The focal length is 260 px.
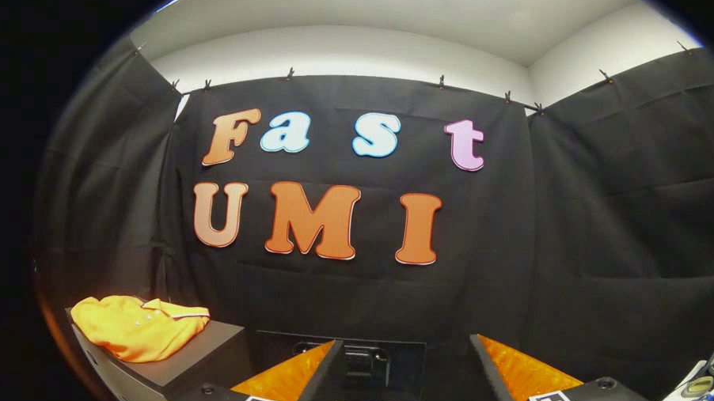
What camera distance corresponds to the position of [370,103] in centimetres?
129.8

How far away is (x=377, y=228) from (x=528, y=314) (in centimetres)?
87.9

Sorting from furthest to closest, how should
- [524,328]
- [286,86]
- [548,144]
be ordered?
[286,86] > [548,144] > [524,328]

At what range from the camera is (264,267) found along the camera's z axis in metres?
1.063

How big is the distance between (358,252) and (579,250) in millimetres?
985

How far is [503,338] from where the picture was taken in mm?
879

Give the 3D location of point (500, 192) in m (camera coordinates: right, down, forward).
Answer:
(0.684, -0.064, 1.119)

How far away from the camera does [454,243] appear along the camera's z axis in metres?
1.037

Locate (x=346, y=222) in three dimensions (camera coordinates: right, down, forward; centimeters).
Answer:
(-4.6, 10.4, 108.4)

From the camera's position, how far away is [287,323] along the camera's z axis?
3.286 feet

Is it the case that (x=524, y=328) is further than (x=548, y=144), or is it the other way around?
(x=548, y=144)

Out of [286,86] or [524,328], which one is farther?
[286,86]

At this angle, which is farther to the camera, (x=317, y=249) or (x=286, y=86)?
(x=286, y=86)

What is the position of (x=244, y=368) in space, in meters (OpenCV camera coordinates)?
(-0.282, 0.407, 0.425)

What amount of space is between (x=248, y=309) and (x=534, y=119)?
2.003m

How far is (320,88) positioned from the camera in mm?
1353

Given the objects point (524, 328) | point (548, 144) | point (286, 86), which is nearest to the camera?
point (524, 328)

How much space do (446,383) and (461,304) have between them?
469mm

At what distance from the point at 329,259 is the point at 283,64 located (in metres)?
1.503

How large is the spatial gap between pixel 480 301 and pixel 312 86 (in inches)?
61.32

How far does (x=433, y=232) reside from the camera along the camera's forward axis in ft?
3.468

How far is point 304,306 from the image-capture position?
1.005 m

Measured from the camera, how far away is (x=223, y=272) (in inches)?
42.59
